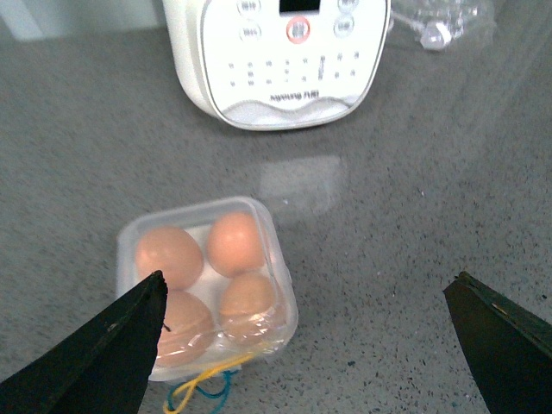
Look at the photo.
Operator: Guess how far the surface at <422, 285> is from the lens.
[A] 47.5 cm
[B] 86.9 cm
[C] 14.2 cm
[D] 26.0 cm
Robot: D
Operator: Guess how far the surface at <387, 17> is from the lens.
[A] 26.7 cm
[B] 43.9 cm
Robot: A
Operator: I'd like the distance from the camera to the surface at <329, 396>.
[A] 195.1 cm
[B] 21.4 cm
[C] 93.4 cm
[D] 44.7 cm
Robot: B
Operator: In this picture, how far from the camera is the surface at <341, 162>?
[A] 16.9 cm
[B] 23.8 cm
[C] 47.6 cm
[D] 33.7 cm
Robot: D
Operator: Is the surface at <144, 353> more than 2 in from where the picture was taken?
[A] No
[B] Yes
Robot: B
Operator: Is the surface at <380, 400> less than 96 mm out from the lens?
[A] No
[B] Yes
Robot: A
